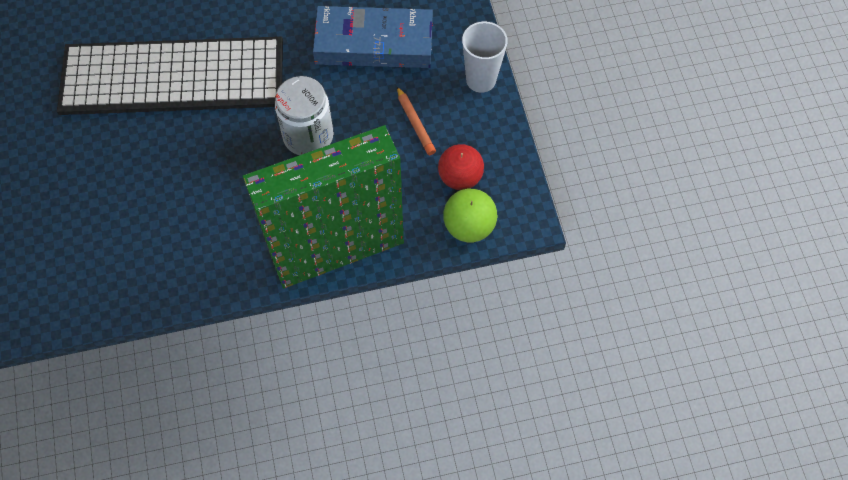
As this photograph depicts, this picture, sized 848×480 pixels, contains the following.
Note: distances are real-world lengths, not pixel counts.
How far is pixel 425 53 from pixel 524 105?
2.444 ft

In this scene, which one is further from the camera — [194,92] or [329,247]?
[194,92]

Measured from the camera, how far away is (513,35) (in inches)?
94.07

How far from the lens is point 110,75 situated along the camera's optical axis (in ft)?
5.27

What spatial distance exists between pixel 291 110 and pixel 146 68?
1.009 feet

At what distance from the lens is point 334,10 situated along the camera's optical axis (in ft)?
5.37

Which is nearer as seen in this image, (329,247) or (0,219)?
(329,247)

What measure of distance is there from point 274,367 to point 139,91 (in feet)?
2.27

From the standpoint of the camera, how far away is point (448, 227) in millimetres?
1467

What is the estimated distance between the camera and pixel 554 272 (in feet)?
7.01

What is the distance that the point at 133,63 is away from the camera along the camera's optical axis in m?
1.62

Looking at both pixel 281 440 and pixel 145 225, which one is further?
pixel 281 440

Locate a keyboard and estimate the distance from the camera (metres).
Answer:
[170, 75], 1.610 metres

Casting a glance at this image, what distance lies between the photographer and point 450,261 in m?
1.49

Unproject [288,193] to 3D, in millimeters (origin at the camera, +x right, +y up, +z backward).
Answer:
(-169, 58, -1238)

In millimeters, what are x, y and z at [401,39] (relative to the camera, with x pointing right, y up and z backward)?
(-37, 326, -1612)

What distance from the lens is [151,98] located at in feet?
5.21

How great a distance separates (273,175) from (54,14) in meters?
0.68
